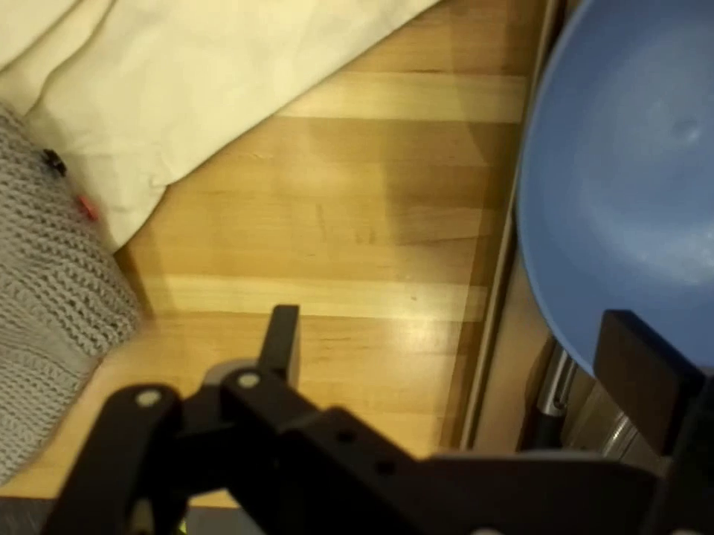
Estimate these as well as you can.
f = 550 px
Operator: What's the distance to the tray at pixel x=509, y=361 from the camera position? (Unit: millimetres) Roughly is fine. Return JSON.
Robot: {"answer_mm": 398}
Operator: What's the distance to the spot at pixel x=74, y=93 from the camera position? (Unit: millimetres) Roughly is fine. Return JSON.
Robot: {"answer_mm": 334}
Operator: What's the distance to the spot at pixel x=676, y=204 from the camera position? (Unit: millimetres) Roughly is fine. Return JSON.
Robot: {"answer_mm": 348}
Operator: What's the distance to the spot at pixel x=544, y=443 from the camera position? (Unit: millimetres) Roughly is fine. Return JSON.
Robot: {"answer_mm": 409}
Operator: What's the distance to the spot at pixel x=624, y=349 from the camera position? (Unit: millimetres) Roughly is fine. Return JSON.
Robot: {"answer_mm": 147}
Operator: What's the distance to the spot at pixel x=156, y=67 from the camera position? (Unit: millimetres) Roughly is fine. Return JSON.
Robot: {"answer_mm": 322}
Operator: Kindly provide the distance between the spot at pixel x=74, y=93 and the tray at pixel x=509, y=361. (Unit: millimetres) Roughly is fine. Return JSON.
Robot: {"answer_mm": 341}
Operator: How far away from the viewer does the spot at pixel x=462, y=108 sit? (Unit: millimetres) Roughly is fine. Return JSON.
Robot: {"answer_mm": 330}
